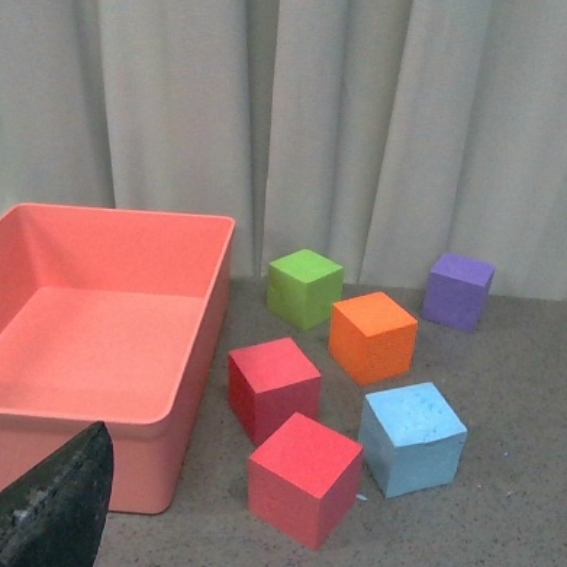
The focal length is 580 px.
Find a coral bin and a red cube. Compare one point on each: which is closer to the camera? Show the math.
Coral bin: at (76, 316), depth: about 63.3 cm
Red cube: at (305, 472), depth: about 39.0 cm
Depths: 39.0 < 63.3
Closer to the camera: red cube
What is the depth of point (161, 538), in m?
0.409
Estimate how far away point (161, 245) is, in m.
0.649
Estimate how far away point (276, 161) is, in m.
0.657
